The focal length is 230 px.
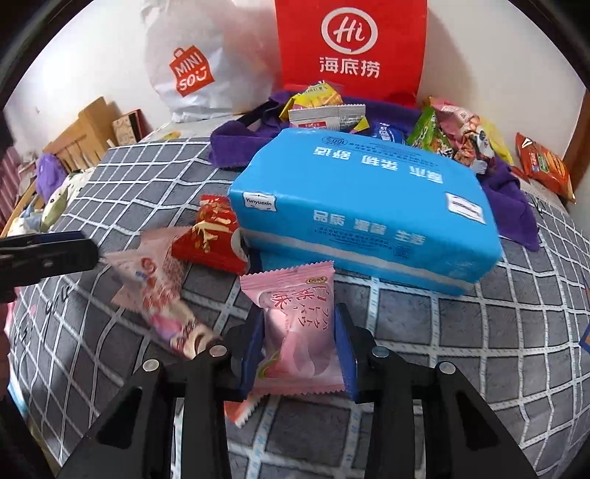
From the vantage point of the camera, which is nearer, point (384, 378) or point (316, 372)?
point (384, 378)

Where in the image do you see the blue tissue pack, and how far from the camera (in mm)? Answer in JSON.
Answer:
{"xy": [363, 206], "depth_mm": 102}

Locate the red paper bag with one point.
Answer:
[350, 48]

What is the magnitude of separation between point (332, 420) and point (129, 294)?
147 mm

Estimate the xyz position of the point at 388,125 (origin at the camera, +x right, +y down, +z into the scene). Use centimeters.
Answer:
(11.8, -16.8, 25.4)

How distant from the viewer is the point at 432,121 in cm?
17.7

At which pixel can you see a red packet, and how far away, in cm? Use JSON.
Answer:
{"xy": [212, 235], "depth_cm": 13.8}

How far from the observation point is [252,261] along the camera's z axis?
0.153 m

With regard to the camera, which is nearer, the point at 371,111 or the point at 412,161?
the point at 412,161

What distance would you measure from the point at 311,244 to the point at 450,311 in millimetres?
102

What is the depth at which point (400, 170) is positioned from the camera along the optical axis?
11.4 centimetres

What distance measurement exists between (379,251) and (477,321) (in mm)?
92

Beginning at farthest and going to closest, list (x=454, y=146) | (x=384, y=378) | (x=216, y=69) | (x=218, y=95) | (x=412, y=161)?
(x=218, y=95), (x=216, y=69), (x=454, y=146), (x=412, y=161), (x=384, y=378)

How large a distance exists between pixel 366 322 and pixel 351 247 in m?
0.045

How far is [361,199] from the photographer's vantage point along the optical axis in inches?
4.09

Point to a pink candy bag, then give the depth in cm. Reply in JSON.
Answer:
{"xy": [297, 324], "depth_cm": 10.2}

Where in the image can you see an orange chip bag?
(544, 165)

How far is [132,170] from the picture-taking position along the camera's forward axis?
0.831 feet

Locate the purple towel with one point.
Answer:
(510, 200)

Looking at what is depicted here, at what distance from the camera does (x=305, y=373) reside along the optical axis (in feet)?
0.305

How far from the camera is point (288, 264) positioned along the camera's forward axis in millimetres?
149

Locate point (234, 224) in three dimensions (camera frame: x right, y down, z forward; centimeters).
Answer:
(-4.2, -1.7, 14.2)

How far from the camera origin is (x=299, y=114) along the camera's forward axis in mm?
163
